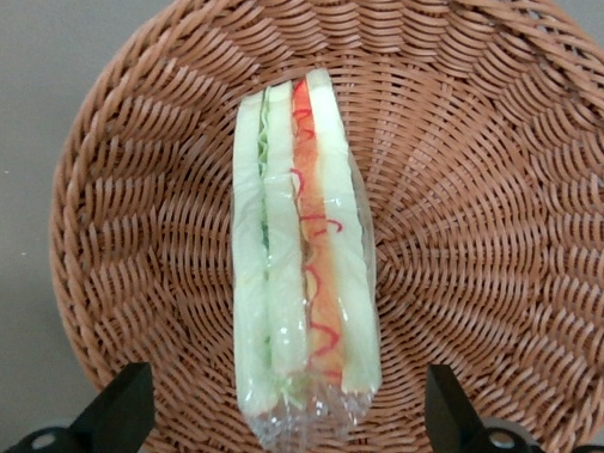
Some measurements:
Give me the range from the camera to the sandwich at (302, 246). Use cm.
Approximately 16.9 centimetres.
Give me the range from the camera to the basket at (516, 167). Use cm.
Approximately 23.9 centimetres.
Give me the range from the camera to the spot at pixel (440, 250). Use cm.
Approximately 25.2 centimetres.
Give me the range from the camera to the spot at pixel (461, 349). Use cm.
Approximately 26.7 centimetres.
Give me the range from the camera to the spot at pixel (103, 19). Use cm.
Approximately 25.5 centimetres.
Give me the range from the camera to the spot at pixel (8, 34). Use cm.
Approximately 26.2 centimetres.
